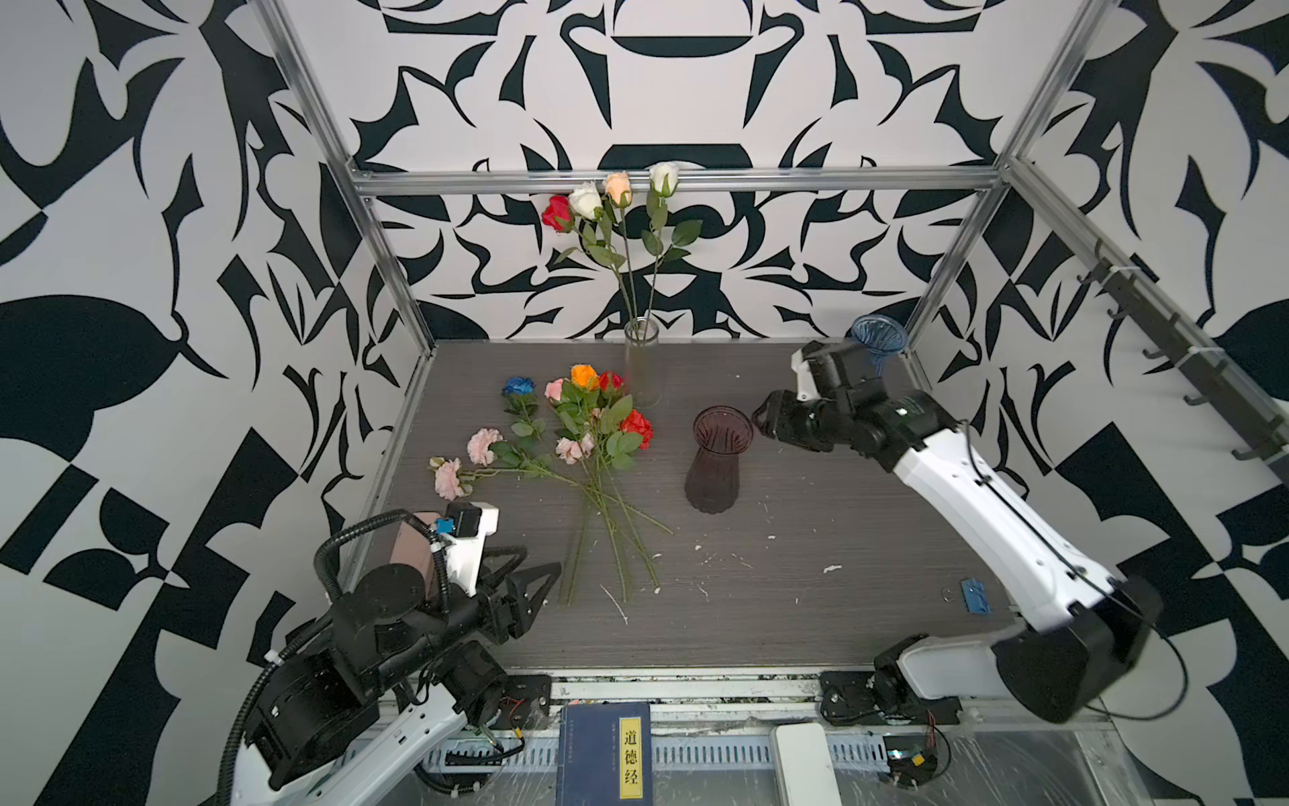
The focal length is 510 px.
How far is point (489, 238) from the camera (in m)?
1.071
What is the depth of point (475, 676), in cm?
65.3
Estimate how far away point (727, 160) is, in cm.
95.5
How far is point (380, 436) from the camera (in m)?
1.097
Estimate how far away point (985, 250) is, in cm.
102.4
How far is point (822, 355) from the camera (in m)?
0.594
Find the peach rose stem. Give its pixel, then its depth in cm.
(618, 187), 88.4 cm
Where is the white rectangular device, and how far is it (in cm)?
(803, 762), 66.4 cm
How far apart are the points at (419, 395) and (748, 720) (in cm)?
93.8
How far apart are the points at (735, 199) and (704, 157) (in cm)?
10.7
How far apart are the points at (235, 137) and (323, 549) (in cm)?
65.3
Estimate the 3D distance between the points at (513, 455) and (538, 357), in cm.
32.0
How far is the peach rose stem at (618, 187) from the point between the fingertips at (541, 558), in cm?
62.3
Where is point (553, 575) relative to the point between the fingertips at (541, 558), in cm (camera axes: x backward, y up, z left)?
3.3, -0.9, -2.1
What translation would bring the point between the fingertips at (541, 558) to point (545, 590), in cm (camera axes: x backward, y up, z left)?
4.4, -2.3, -1.4
